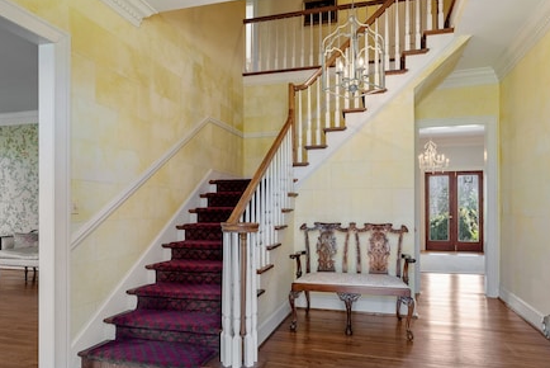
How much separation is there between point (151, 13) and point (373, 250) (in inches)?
130

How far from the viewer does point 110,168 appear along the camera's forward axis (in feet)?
10.0

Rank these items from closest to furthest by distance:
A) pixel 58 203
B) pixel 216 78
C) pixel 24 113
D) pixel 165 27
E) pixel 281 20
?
pixel 58 203 < pixel 165 27 < pixel 216 78 < pixel 281 20 < pixel 24 113

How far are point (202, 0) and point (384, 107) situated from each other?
87.7 inches

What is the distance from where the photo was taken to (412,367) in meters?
2.52

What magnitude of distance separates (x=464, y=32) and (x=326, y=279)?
9.88ft

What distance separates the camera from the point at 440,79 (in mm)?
4651

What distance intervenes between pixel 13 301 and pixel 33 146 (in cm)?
371

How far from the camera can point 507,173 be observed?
4.20 meters

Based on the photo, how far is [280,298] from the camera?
3.68 m

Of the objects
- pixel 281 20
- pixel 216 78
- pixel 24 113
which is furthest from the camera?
pixel 24 113

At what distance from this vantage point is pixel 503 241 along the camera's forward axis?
4299mm

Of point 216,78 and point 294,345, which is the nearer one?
point 294,345

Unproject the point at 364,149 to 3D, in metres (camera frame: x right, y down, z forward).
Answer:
(1.08, -0.41, 4.20)

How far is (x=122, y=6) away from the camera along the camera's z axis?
321 centimetres

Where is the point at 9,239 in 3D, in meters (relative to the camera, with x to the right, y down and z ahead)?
(-4.69, 1.01, 6.67)

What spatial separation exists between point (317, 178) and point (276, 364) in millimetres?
2286

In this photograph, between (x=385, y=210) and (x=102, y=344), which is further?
(x=385, y=210)

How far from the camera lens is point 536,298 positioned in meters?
3.27

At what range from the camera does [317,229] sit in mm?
4184

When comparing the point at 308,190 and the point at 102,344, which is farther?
the point at 308,190

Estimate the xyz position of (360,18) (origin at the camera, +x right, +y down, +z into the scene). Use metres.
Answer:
(1.34, -2.53, 5.57)

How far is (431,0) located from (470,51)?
2.59 ft
